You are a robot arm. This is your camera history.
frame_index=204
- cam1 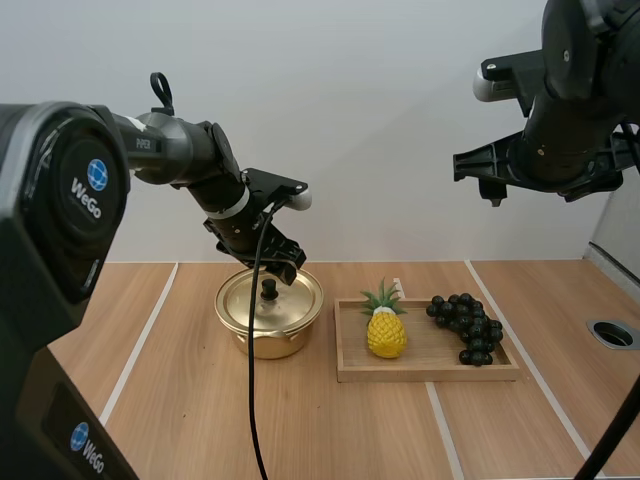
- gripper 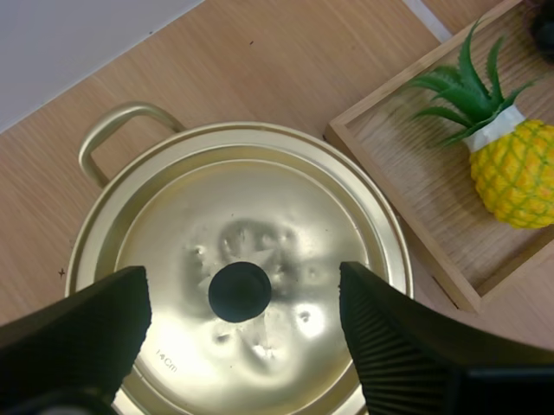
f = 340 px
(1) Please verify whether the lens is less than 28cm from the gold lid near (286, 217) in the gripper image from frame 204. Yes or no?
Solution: Yes
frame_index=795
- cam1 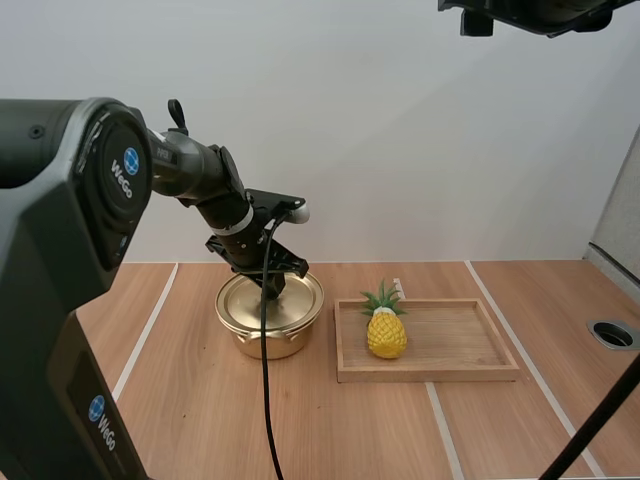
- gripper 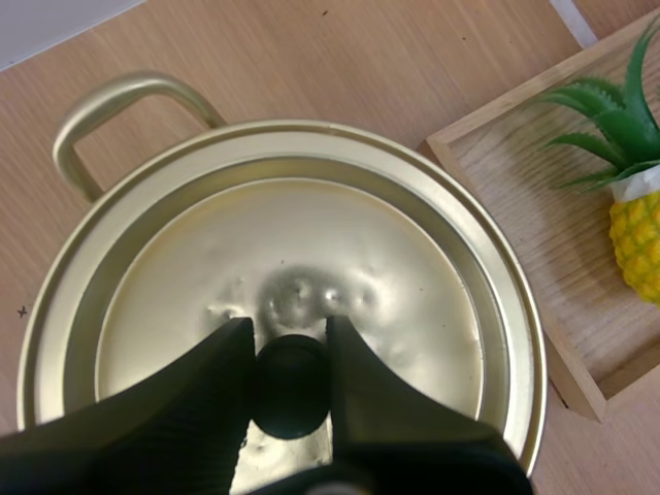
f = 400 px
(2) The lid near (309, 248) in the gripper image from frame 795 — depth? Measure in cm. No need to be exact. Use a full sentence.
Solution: The camera's distance to the lid near (309, 248) in the gripper image from frame 795 comes out to 14cm.
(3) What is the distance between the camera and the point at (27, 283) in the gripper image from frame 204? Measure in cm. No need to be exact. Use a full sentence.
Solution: Relative to the camera, the point at (27, 283) in the gripper image from frame 204 sits at a depth of 24cm.
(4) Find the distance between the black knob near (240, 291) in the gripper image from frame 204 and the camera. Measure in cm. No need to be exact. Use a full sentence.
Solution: Along the camera's viewing axis, the black knob near (240, 291) in the gripper image from frame 204 is 14cm out.
